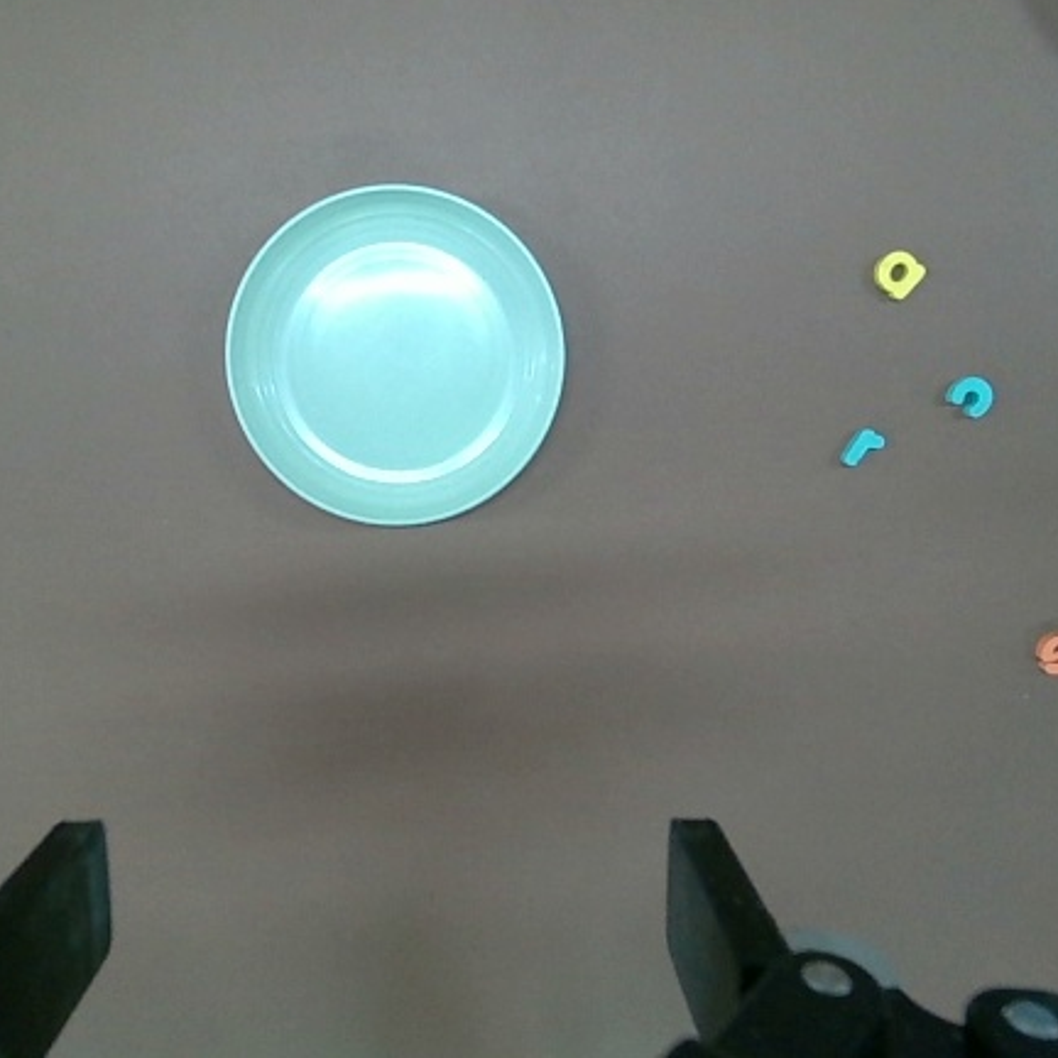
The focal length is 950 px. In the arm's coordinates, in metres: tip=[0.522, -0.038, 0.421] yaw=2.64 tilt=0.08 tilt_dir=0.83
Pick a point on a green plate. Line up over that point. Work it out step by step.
Green plate: at (397, 329)
Spot straight below the gripper: (447, 470)
Gap right in the image ≈ -0.029 m
Gap up in the image ≈ 0.086 m
Image right, in the arm's axes = (cos(yaw), sin(yaw)) = (cos(2.64), sin(2.64)) = (-0.877, 0.481)
Image up, in the arm's axes = (-sin(yaw), cos(yaw)) = (-0.481, -0.877)
Move = gap right × image right + gap up × image up = -0.029 × (-0.877, 0.481) + 0.086 × (-0.481, -0.877) = (-0.016, -0.089) m
New position = tip + move = (0.522, -0.038) + (-0.016, -0.089) = (0.506, -0.127) m
Distance to move = √((-0.016)² + (-0.089)²) = 0.090 m
Lined up before moving (within 0.02 m)? 0.090 ≥ 0.02, so no
